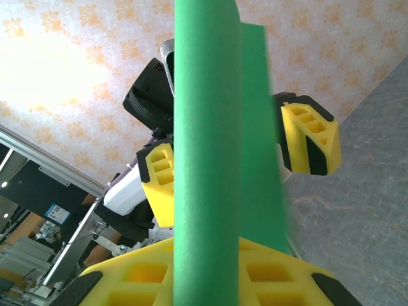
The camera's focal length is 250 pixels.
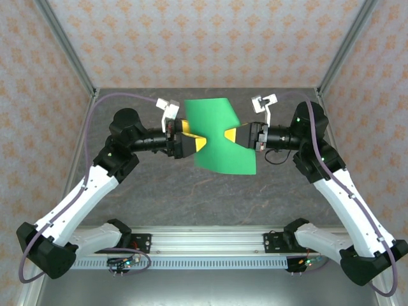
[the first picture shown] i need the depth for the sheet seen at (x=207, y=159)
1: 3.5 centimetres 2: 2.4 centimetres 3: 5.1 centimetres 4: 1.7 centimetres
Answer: 3
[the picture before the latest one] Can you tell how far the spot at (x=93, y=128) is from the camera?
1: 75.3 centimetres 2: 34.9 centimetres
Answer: 1
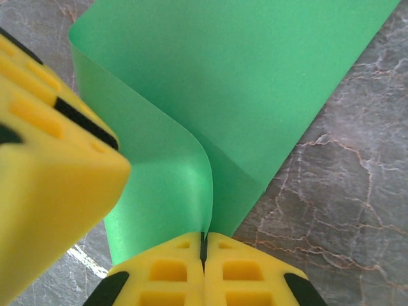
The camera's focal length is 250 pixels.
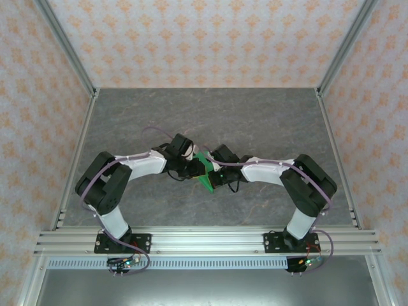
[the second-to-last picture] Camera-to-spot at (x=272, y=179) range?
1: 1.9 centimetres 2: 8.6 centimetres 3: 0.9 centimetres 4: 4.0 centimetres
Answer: 2
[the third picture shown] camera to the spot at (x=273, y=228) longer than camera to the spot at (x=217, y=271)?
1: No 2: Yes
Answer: 2
